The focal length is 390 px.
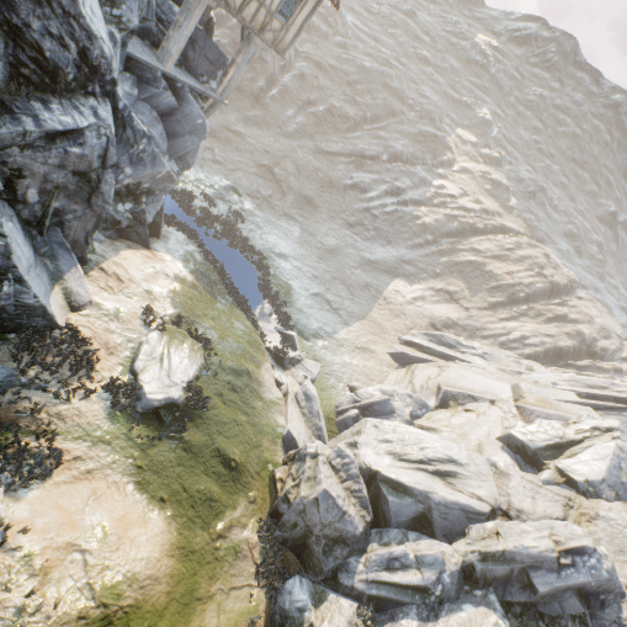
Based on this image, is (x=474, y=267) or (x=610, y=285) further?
(x=610, y=285)

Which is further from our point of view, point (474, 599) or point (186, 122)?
point (186, 122)

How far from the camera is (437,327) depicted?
103 ft

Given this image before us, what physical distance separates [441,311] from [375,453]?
2051 centimetres

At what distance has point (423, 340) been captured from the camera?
1136 inches

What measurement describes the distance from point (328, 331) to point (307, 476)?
12.9 metres

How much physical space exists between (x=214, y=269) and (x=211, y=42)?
32.9ft

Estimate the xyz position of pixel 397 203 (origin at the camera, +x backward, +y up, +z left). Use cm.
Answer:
(-3948, 1074, -838)

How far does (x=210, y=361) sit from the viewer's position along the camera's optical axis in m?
14.6

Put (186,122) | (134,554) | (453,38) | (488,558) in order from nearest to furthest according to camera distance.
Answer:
1. (134,554)
2. (488,558)
3. (186,122)
4. (453,38)

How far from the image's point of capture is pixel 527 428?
58.3 ft

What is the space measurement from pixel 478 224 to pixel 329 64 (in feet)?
80.6

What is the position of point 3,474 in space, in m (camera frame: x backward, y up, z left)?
(-7.82, -3.19, 6.09)

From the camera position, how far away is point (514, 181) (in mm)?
57952

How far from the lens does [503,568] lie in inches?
442

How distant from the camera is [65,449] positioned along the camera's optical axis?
29.8 feet

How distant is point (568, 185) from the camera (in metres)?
75.0

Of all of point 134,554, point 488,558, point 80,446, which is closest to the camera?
point 134,554

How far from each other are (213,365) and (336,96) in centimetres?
3957

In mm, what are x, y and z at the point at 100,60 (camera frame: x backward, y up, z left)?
(-10670, 6370, 5382)

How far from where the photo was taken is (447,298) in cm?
3456

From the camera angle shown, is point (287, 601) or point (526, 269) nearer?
point (287, 601)

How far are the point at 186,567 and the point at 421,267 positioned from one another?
103ft
